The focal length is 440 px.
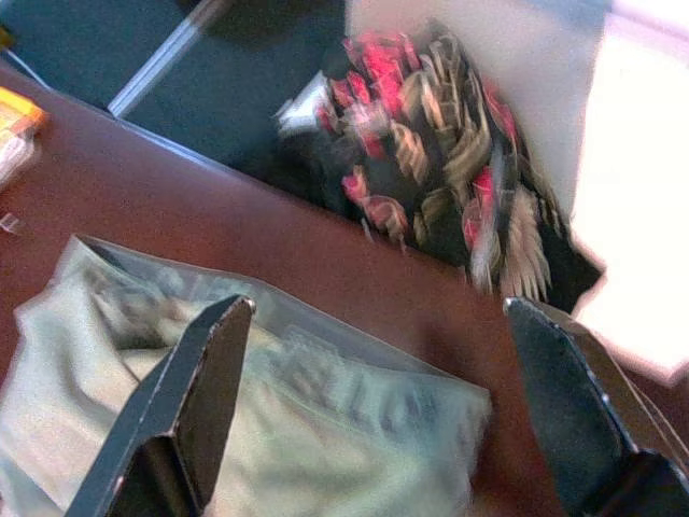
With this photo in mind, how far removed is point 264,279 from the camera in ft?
0.883

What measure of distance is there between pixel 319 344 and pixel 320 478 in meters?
0.062

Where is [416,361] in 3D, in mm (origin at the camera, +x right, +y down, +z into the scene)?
(34, 50, 217)

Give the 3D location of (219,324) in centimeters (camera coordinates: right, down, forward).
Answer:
(-2.6, 1.4, 9.1)

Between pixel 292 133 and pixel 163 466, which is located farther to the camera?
pixel 292 133

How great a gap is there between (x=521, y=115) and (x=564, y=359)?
385 mm

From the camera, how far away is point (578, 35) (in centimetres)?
33.0

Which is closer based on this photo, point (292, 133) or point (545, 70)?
point (545, 70)

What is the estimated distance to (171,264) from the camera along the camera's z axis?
29.4 centimetres

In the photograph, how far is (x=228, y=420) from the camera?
0.093 metres

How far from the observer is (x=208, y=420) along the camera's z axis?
81mm

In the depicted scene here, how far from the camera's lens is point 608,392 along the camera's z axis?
0.240ft

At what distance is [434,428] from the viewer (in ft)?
0.626

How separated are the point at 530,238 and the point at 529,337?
32.8 cm

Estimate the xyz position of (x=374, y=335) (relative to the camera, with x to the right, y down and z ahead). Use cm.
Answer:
(1.4, 4.0, 22.9)

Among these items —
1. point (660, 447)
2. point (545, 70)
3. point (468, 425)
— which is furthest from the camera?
point (545, 70)

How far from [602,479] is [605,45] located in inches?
13.35

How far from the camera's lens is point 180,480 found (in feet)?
0.235

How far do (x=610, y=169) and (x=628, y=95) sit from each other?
0.227ft

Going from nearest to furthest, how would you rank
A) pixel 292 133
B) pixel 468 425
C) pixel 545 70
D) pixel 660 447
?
pixel 660 447, pixel 468 425, pixel 545 70, pixel 292 133

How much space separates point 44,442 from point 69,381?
0.031 meters

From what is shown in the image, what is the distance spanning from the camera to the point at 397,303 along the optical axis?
234 mm

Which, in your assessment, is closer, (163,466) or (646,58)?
(163,466)
